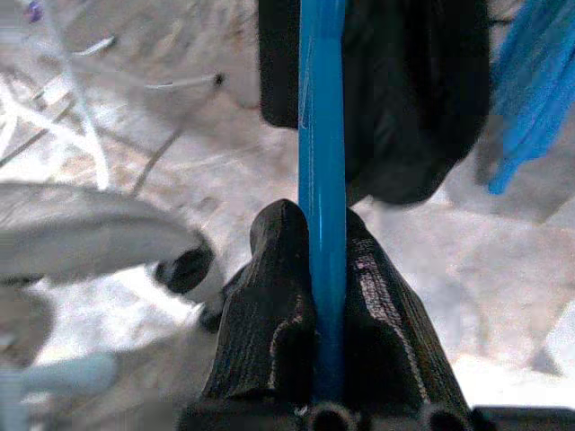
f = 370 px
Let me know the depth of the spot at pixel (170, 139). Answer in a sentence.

From the viewpoint of this photo, the spot at pixel (170, 139) is 107.0 centimeters away.

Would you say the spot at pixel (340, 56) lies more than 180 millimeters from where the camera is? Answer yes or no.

no

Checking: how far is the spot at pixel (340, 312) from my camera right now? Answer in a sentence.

The spot at pixel (340, 312) is at a depth of 6.3 centimeters.

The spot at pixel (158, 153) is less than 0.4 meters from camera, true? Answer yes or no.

no

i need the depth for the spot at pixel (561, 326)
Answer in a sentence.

From the viewpoint of this photo, the spot at pixel (561, 326) is 71.6 centimeters away.

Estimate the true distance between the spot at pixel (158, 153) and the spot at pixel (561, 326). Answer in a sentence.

A string stretched from the spot at pixel (158, 153) to the spot at pixel (561, 326) would measure 105.1 centimeters.

